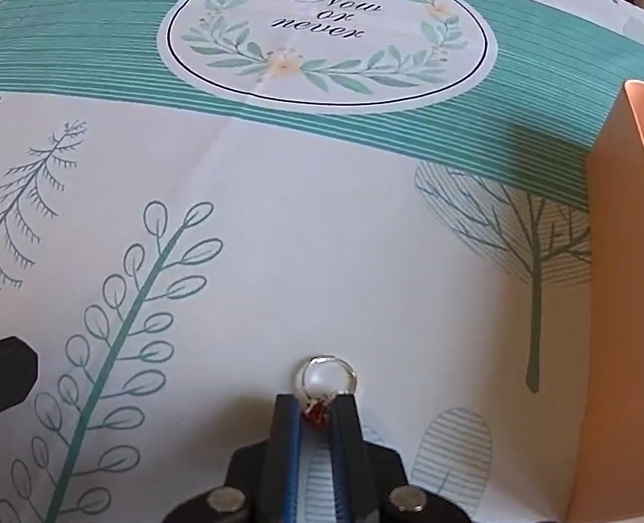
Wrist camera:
> Which one is more in the foreground, the spot at pixel (23, 100) or the spot at pixel (42, 367)?
A: the spot at pixel (42, 367) B: the spot at pixel (23, 100)
A
> camera to the spot at pixel (195, 33) distance pls
A: 91 cm B: 47 cm C: 24 cm
C
> How much distance separates the camera from the spot at pixel (494, 373)?
A: 7 cm B: 14 cm
B
